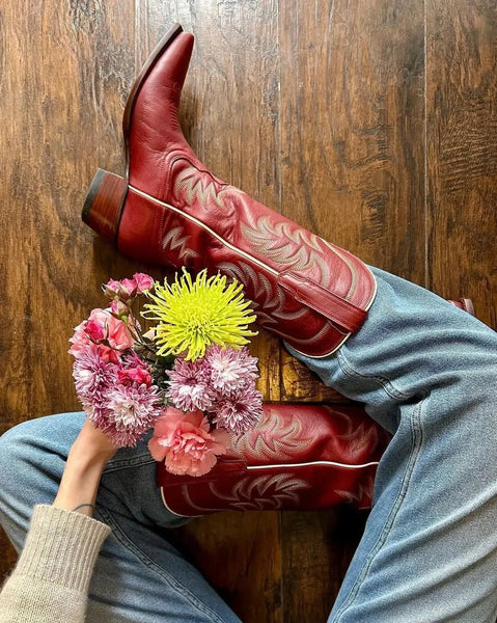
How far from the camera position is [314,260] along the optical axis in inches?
34.6

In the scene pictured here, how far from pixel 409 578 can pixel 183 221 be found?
2.19ft

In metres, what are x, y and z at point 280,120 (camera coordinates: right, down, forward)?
(0.06, -0.36, 0.99)

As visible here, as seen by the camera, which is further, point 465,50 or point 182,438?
point 465,50

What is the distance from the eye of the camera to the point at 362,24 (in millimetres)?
986

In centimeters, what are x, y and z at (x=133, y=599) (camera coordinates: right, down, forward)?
(-18, 46, 83)

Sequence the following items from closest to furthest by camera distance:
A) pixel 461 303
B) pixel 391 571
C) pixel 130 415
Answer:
1. pixel 130 415
2. pixel 391 571
3. pixel 461 303

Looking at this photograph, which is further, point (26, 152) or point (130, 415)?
point (26, 152)

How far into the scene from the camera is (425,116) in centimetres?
100

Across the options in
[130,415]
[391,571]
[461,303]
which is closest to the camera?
[130,415]

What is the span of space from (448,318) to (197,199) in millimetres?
458

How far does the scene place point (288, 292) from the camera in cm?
86

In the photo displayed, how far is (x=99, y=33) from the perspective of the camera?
37.9 inches

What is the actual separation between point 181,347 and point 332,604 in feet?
2.57

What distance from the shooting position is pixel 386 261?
39.6 inches

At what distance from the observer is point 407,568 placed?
0.79 metres

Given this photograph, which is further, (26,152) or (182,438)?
(26,152)

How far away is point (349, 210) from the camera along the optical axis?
1.00m

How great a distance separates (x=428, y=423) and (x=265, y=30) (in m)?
0.76

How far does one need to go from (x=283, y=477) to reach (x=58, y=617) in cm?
39

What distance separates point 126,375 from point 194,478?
404 mm

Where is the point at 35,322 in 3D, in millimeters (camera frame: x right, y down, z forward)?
(-398, 20, 978)

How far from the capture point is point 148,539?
90 cm
